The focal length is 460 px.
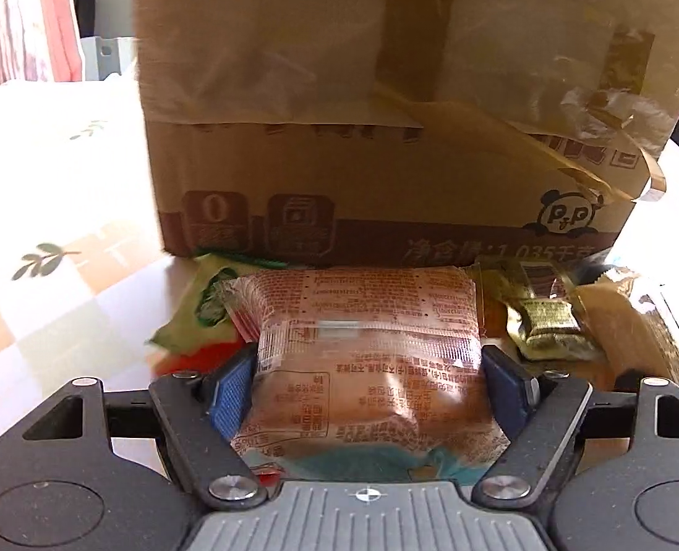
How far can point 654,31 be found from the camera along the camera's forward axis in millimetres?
163

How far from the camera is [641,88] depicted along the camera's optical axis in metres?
0.19

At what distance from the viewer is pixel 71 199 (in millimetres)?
292

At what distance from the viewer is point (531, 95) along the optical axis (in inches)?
7.45

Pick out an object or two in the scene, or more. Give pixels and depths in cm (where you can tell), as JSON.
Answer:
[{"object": "taped cardboard box", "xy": [410, 71], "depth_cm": 18.0}, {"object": "bread pack", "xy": [367, 356]}]

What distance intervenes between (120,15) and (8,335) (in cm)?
134.9

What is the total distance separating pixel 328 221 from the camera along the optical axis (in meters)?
0.24

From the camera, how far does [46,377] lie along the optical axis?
0.644 feet

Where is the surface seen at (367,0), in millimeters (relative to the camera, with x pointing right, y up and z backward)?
(10, 107, -158)

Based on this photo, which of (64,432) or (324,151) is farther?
(324,151)

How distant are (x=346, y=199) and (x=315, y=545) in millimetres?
194

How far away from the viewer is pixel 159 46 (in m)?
0.17

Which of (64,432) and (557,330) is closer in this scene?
(64,432)

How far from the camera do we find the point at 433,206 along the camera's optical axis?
0.24 m

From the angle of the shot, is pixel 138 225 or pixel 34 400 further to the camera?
pixel 138 225

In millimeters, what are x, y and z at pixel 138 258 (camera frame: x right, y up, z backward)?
(-121, 9, -260)

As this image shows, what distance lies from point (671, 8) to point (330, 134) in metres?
0.18
